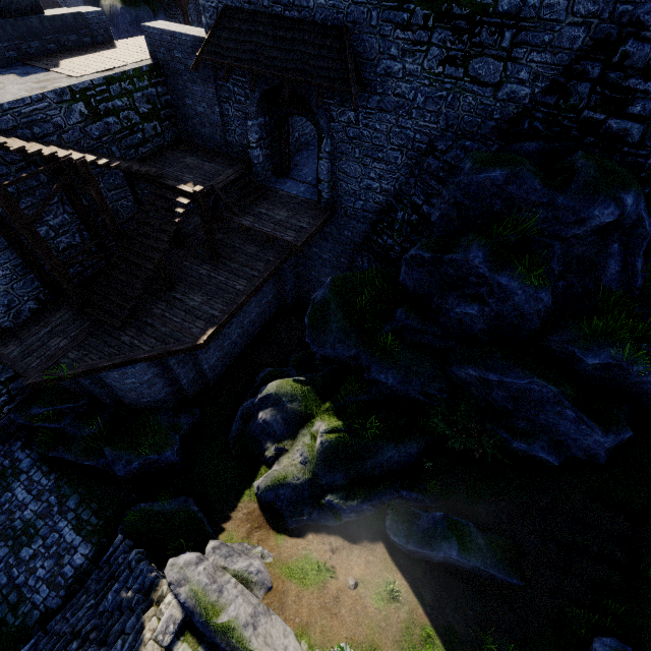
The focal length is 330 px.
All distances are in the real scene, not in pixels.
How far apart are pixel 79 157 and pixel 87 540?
1203 cm

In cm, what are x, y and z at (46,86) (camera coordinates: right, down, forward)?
(-875, -748, 1020)

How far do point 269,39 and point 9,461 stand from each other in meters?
17.6

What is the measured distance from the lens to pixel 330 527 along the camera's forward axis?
10898 millimetres

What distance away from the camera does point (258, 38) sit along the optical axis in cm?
1020

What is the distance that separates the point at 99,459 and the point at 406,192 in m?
14.7

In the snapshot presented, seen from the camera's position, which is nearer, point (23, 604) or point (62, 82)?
point (23, 604)

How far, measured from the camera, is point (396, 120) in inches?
406

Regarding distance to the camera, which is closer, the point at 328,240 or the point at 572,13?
the point at 572,13

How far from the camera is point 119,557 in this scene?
32.2ft

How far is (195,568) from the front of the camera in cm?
811

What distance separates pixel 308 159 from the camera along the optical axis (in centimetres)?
1611

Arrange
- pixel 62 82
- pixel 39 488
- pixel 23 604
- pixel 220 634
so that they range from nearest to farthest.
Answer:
pixel 220 634, pixel 23 604, pixel 62 82, pixel 39 488

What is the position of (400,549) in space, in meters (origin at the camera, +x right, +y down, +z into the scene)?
(2.38, 7.14, 10.36)

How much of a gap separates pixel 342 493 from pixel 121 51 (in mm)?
18770

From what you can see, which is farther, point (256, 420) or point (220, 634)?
point (256, 420)

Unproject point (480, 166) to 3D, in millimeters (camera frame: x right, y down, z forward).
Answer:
(3917, -4019, 8219)

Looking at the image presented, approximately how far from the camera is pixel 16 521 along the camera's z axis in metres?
11.1

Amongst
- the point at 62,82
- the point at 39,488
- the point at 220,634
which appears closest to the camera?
the point at 220,634

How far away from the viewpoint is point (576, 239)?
25.9 feet

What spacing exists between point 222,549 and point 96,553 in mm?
4507

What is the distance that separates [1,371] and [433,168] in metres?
16.7

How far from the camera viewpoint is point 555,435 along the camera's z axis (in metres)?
8.72
